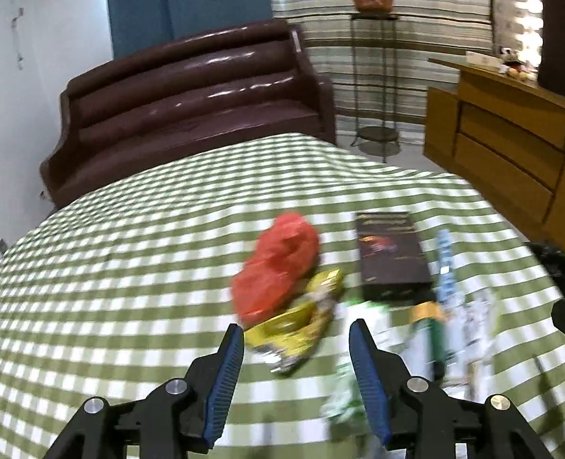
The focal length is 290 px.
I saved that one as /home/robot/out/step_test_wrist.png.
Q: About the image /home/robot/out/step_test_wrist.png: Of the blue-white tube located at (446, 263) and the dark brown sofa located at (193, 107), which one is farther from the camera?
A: the dark brown sofa
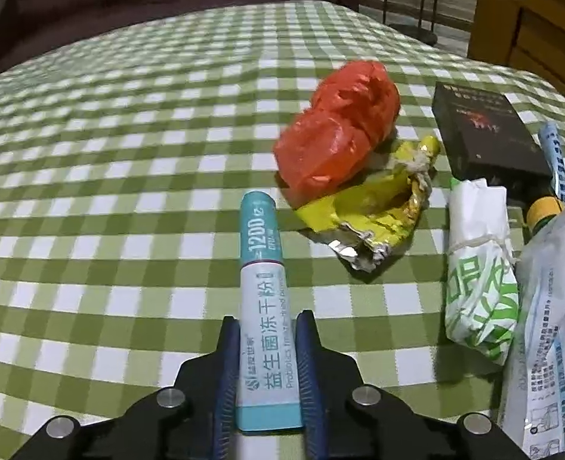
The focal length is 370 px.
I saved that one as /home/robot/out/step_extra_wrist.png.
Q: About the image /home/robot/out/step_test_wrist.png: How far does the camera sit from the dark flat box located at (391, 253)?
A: around 8.2 in
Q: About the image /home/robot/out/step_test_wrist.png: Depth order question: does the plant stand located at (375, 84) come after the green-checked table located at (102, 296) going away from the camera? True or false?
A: true
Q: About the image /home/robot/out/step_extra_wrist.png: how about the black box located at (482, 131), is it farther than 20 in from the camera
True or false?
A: false
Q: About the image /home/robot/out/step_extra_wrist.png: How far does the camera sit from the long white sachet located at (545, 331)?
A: around 3.8 in
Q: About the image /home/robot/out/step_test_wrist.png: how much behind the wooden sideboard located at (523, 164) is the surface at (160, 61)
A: around 28.9 in
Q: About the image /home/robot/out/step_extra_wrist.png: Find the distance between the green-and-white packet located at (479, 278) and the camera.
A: around 4.4 in
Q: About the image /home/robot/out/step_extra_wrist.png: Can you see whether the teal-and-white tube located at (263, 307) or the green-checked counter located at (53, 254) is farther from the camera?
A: the green-checked counter
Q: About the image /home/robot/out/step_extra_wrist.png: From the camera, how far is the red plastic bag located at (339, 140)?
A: around 6.3 in
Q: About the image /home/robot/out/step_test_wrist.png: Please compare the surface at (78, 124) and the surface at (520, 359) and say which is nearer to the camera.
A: the surface at (520, 359)
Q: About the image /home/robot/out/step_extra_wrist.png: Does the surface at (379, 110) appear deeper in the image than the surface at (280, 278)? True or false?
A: true
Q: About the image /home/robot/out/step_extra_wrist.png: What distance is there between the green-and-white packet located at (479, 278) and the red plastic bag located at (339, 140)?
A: around 3.4 in
